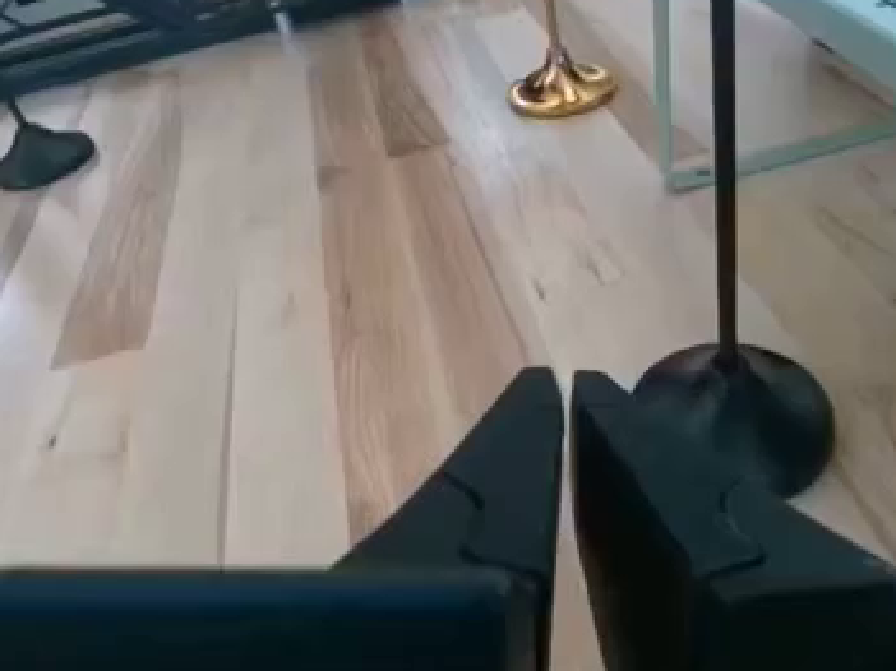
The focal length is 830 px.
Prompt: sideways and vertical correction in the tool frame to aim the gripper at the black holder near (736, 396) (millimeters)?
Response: 69 to the right, 76 down

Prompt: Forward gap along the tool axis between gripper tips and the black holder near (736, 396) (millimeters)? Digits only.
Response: 136

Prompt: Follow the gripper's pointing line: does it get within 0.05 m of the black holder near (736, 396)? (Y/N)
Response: N.

